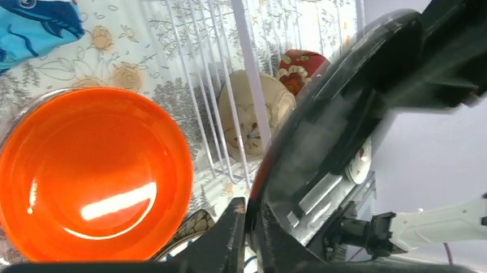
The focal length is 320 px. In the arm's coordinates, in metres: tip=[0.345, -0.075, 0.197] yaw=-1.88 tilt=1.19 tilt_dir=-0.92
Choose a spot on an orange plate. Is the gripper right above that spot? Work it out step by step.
Orange plate: pixel (96, 171)
Spot straight below the gripper: (74, 189)
Error right in the picture ≈ 0.017 m
Error up in the picture ≈ 0.014 m
Picture right, in the arm's axes = (cos(yaw), sin(yaw)) = (cos(-1.88), sin(-1.88)) = (-0.304, -0.953)
Picture up, in the arm's axes = (-sin(yaw), cos(yaw)) = (0.953, -0.304)
Move = error right · picture right + error up · picture up = 0.017 · (-0.304, -0.953) + 0.014 · (0.953, -0.304) = (0.008, -0.020) m
Goal = tip + move = (0.345, -0.075) + (0.008, -0.020) = (0.353, -0.095) m
Length of the move = √(0.008² + (-0.020)²) = 0.022 m
Lined up (within 0.02 m)? 0.022 ≥ 0.02, so no
